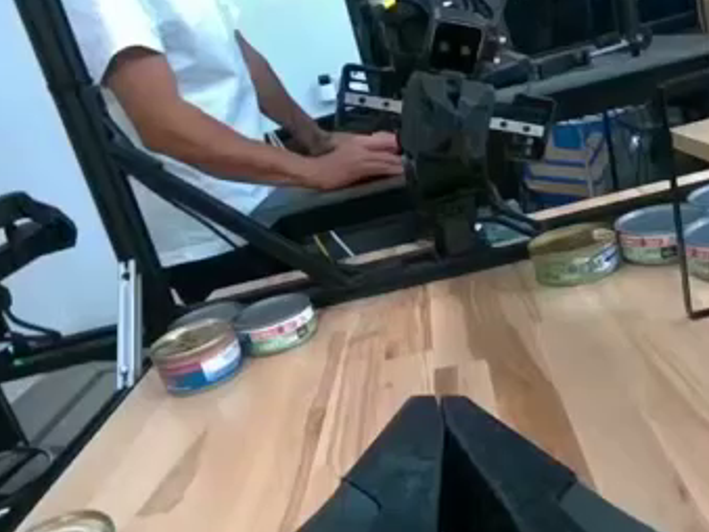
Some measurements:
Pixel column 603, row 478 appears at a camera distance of 14.3 in.
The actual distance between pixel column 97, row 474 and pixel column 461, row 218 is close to 17.4 in.
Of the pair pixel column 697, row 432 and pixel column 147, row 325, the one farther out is pixel column 147, row 325.
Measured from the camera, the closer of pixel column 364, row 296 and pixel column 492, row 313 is pixel column 492, row 313.
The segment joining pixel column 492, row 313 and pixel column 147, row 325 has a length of 16.0 in.
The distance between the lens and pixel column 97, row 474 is 21.2 in.
